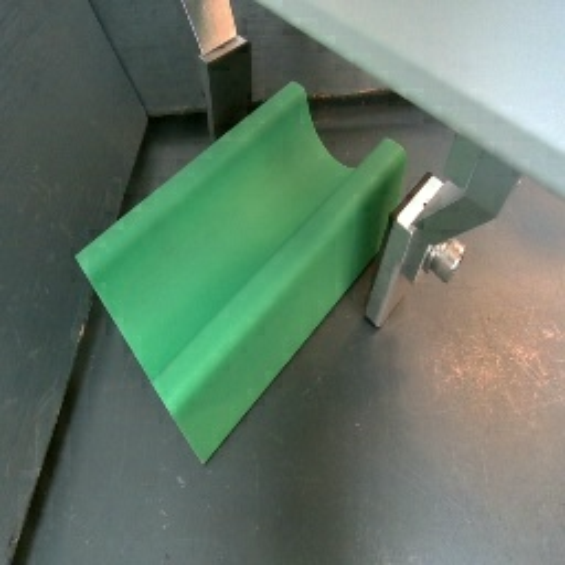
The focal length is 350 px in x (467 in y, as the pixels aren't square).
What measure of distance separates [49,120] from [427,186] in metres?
0.15

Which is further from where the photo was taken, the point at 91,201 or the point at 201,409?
the point at 91,201

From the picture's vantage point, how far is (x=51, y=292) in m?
0.13

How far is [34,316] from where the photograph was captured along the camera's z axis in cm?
11.9

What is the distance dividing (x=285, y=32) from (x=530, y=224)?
5.36 inches

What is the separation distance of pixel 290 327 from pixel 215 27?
0.336 ft

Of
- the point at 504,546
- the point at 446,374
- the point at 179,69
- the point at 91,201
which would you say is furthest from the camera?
the point at 179,69

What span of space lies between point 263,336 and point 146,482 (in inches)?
2.02

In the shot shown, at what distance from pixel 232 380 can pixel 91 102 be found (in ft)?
0.42

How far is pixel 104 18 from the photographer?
0.19 metres

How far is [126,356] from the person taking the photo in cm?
13.2

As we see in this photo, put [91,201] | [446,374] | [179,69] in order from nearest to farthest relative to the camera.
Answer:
[446,374], [91,201], [179,69]

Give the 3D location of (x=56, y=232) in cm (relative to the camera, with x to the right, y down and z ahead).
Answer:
(-8.6, -1.5, 13.4)

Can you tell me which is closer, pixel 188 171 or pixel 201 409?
pixel 201 409

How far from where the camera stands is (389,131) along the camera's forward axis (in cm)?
18.3

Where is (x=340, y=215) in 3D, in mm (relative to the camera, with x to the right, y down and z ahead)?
(21, -17, 109)

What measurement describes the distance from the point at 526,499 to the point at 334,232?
0.266 feet

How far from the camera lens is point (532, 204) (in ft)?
0.50

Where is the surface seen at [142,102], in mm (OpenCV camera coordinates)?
(-74, -76, 191)

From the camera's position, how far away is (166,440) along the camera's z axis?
0.12 meters

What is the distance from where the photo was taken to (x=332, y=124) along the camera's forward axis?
0.621ft

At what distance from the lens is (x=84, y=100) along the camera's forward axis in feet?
0.53

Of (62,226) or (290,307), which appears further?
(62,226)
